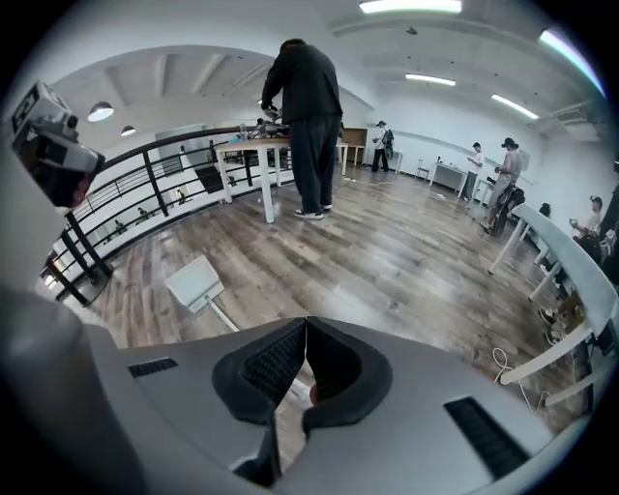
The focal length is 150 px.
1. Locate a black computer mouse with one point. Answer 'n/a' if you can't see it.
n/a
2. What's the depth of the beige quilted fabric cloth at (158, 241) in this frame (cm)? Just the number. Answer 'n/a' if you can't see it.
n/a
